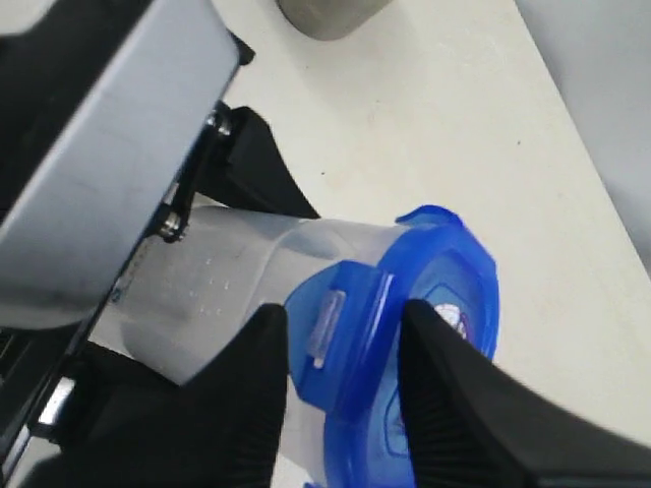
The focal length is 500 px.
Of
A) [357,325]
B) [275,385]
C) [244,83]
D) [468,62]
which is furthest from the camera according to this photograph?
[468,62]

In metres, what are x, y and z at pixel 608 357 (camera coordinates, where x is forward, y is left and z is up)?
(0.390, -0.219, -0.102)

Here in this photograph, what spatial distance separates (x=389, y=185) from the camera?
317 mm

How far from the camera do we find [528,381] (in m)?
0.357

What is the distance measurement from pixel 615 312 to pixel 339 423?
36.6 cm

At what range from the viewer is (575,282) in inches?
14.89

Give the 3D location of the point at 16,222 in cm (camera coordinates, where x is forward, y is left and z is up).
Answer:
(7.8, 4.7, 0.0)

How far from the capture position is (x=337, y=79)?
305mm

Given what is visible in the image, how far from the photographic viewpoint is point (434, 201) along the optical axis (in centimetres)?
33.0

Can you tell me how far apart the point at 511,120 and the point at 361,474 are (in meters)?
0.308

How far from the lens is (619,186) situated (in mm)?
422

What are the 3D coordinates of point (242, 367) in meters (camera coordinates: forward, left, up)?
(0.085, 0.014, -0.024)

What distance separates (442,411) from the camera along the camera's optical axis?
7.1cm

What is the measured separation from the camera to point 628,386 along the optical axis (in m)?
0.397

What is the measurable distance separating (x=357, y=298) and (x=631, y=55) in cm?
34.0

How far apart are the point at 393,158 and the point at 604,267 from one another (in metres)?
0.203

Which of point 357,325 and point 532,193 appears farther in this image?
point 532,193

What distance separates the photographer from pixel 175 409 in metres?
0.071

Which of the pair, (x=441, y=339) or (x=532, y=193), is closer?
(x=441, y=339)

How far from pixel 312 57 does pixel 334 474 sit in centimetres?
24.5

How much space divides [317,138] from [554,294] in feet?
0.698

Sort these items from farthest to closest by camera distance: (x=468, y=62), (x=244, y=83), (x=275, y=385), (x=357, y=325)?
(x=468, y=62)
(x=244, y=83)
(x=357, y=325)
(x=275, y=385)

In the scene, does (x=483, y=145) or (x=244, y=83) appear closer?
(x=244, y=83)
